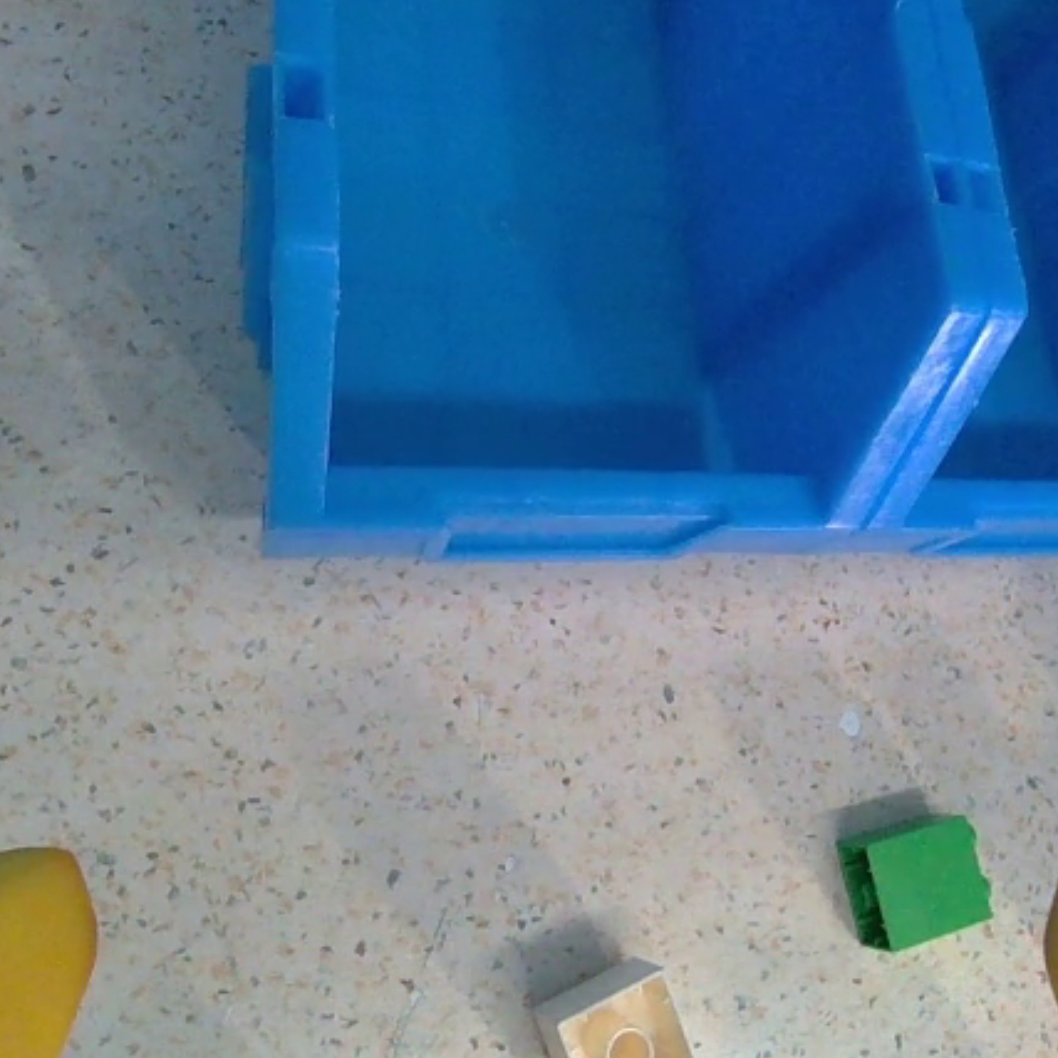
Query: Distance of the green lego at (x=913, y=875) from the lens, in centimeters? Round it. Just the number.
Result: 28
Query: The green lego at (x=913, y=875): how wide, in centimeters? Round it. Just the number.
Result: 4
